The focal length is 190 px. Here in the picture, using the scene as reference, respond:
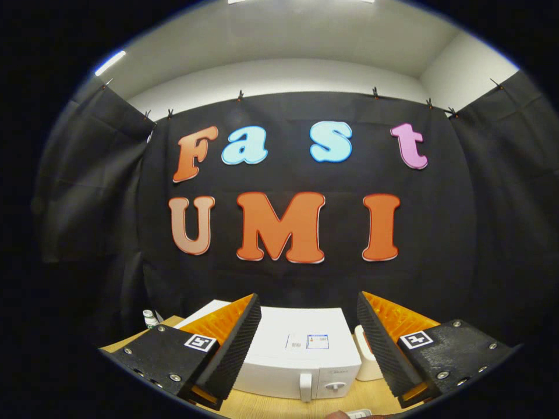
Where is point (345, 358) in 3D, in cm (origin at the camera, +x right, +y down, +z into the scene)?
(9.9, 29.0, 21.1)

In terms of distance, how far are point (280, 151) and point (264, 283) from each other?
0.62 meters

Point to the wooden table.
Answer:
(277, 407)

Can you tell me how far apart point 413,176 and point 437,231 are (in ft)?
0.94

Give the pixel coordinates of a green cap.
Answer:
(149, 319)

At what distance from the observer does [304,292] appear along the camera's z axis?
653 mm

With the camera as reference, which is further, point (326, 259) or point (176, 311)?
point (176, 311)

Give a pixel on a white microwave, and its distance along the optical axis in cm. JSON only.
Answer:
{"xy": [301, 352], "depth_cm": 24.4}

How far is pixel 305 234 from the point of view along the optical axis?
0.68m

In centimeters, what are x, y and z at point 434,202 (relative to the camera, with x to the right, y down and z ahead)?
(64.3, -4.1, 60.6)

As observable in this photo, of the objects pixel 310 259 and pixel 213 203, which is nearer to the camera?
pixel 310 259

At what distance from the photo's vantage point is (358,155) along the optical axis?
2.313ft

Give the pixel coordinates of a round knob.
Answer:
(335, 385)

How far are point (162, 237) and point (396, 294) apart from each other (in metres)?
1.12

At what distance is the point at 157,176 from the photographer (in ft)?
2.91

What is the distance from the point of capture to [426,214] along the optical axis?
605 millimetres

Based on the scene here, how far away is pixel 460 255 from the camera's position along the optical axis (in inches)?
20.72

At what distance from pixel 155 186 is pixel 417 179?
1281 mm

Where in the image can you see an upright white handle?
(305, 386)

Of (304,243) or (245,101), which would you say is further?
(245,101)

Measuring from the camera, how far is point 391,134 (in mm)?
702

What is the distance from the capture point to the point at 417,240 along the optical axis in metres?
0.59
